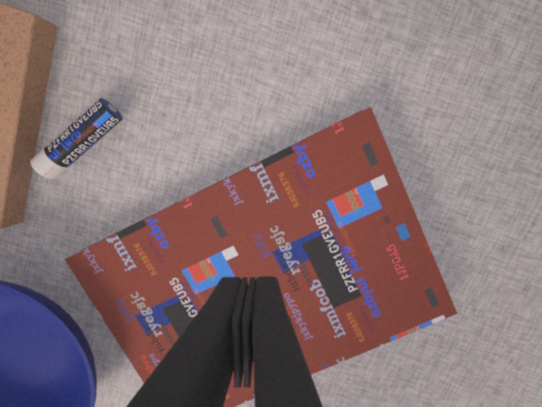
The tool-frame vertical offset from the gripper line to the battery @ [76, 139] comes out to 64 mm up.
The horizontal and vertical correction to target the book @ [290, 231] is 20 mm right and 3 mm up.
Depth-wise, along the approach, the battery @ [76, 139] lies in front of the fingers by 96 mm.
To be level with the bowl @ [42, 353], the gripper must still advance 112 mm.
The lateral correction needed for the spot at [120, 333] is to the left.
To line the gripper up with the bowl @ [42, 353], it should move 176 mm left and 103 mm down.
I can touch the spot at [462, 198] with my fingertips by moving 146 mm right, 22 mm up and 112 mm forward.
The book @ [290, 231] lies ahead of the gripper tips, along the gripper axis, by 94 mm.
